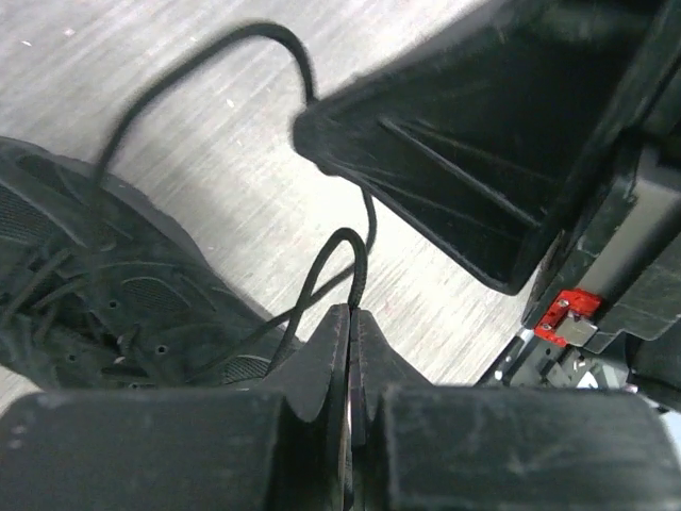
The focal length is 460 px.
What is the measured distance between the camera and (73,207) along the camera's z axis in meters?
0.217

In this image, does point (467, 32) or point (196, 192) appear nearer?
point (467, 32)

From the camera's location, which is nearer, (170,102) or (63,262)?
(63,262)

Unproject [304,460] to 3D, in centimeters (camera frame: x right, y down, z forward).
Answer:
(-0.4, 2.2, 4.9)

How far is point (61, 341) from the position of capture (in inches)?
7.91

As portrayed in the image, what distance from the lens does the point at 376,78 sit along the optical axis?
109 millimetres

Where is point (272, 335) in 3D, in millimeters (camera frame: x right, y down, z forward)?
(-35, 42, 244)

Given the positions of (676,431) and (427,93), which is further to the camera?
(676,431)

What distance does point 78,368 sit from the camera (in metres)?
0.202

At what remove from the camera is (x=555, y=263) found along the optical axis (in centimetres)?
9.2

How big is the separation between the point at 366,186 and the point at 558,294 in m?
0.062

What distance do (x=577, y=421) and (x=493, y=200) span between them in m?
0.081

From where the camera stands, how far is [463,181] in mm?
110

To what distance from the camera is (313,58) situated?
30.6cm

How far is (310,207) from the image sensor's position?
12.46 inches

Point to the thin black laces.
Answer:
(330,267)

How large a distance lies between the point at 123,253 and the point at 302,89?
0.159m

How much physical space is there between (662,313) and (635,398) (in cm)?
6.0
